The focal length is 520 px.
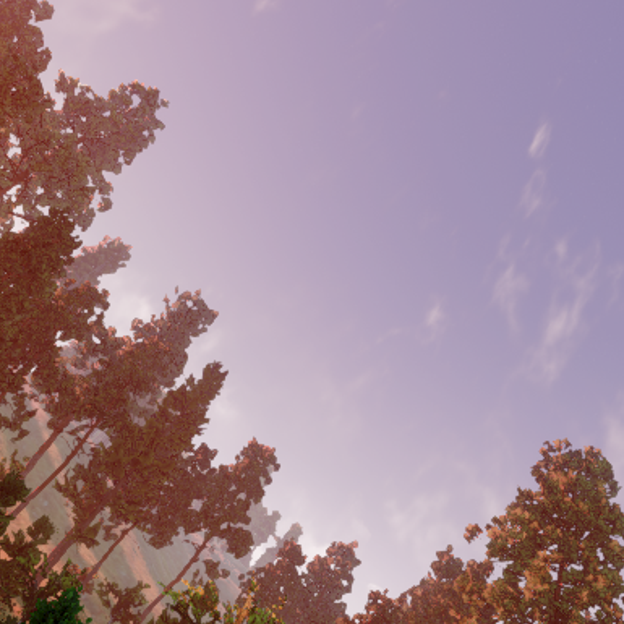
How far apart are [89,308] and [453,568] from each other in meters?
56.5

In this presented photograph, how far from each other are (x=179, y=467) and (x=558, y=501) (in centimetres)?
4553

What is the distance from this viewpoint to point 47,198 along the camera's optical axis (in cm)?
6259

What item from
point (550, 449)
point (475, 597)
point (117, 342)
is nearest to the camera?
point (475, 597)

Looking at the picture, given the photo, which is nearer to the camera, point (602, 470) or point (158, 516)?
point (158, 516)

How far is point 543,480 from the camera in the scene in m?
65.4

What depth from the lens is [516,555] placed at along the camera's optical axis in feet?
195

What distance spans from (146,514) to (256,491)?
13.8 metres

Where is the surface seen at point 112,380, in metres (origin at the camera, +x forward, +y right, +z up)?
(57.78, -23.14, -7.99)

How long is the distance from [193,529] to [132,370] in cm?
2017

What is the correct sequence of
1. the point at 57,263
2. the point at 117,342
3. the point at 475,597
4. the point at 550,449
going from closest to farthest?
the point at 57,263 → the point at 475,597 → the point at 117,342 → the point at 550,449

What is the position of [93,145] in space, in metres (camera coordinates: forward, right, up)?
(75.24, -32.27, 24.19)

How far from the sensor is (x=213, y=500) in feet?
204

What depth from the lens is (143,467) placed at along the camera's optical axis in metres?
55.1

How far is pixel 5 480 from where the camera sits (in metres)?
31.2

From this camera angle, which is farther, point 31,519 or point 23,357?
point 31,519

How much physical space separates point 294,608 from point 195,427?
26.7 metres

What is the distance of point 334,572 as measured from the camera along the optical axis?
72833 mm

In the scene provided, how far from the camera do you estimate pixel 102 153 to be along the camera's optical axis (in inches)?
2878

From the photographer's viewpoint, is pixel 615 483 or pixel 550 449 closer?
pixel 615 483

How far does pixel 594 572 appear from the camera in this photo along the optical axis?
53.5 m

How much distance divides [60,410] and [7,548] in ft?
63.7

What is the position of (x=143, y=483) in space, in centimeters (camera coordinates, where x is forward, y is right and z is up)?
(5871, -2005, -2043)
